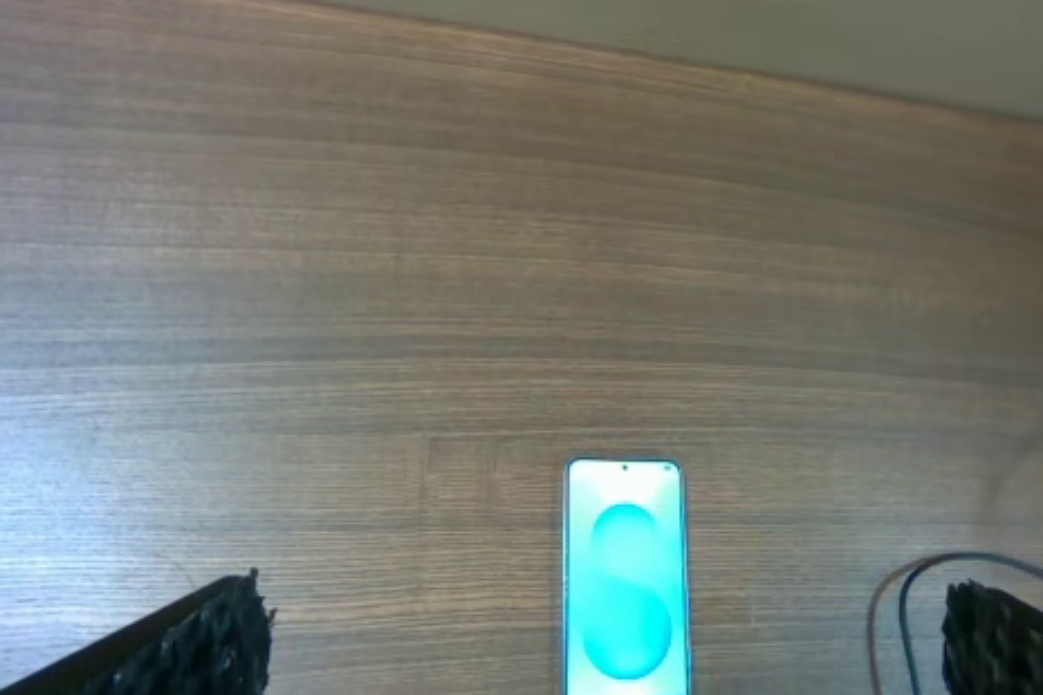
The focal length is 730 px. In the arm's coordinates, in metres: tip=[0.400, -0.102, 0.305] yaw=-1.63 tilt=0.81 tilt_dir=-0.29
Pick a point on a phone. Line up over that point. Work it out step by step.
Phone: at (626, 548)
Spot straight below the gripper: (470, 610)
Error right in the image ≈ 0.084 m
Error up in the image ≈ 0.035 m
Image right, in the arm's axes = (cos(yaw), sin(yaw)) = (cos(-1.63), sin(-1.63)) = (-0.059, -0.998)
Image up, in the arm's axes = (-sin(yaw), cos(yaw)) = (0.998, -0.059)
Move = error right × image right + error up × image up = 0.084 × (-0.059, -0.998) + 0.035 × (0.998, -0.059) = (0.030, -0.086) m
Goal = tip + move = (0.400, -0.102) + (0.030, -0.086) = (0.430, -0.188) m
Length of the move = √(0.030² + (-0.086)²) = 0.091 m
Lined up already (within 0.02 m)? 0.091 ≥ 0.02, so no
